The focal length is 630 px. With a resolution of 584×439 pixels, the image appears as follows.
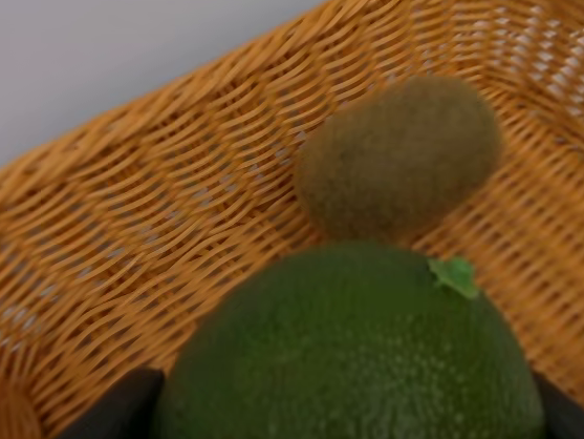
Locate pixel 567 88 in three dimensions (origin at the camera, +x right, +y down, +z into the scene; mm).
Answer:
(115, -54, 264)

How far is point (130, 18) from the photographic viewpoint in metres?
0.23

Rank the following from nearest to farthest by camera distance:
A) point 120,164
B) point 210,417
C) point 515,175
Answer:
point 210,417, point 120,164, point 515,175

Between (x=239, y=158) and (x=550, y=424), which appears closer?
(x=550, y=424)

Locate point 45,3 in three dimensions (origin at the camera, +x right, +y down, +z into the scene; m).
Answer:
(-0.080, -0.070, 0.214)

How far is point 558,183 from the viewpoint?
0.861 feet

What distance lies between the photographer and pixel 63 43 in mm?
225

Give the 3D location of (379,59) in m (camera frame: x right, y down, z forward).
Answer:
(0.036, -0.065, 0.260)

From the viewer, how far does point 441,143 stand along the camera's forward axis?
0.742 ft

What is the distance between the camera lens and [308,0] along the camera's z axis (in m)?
0.27

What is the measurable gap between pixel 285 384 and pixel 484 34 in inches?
9.16

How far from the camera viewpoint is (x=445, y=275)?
0.316 feet

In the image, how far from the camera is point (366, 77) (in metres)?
0.26

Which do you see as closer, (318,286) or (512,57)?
(318,286)

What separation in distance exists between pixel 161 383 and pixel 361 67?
0.18 metres

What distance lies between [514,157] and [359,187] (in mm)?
82

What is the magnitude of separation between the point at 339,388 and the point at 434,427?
14 millimetres

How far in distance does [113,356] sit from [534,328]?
154 millimetres

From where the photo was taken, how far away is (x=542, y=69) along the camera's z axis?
0.885ft

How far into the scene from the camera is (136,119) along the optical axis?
0.710 ft

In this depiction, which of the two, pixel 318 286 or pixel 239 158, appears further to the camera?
pixel 239 158

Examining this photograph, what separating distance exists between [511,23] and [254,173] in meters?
0.13

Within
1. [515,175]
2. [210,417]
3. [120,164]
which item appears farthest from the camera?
[515,175]
